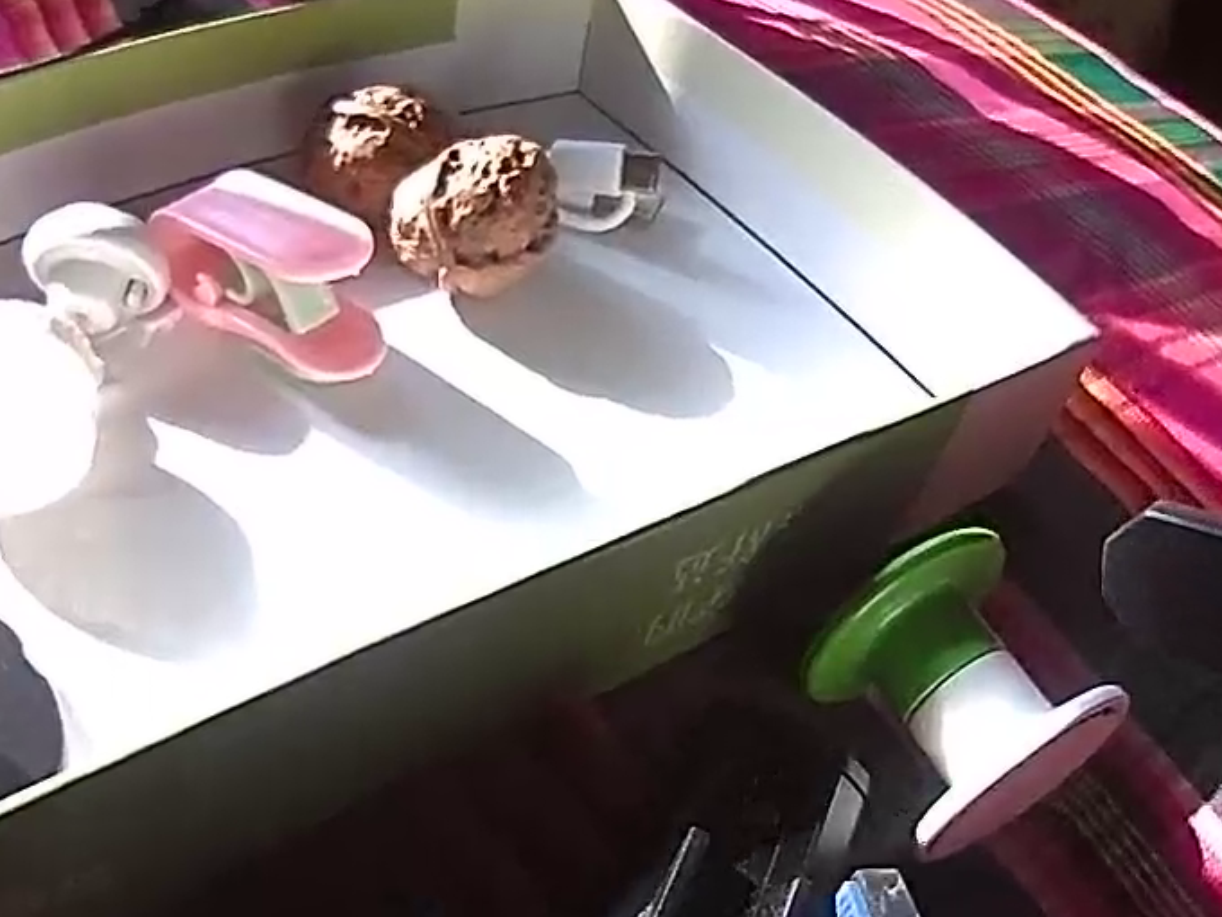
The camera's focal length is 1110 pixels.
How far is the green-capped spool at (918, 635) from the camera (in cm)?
14.3
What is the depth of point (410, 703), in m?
0.116
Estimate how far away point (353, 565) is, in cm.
15.3
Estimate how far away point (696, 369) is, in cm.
19.0
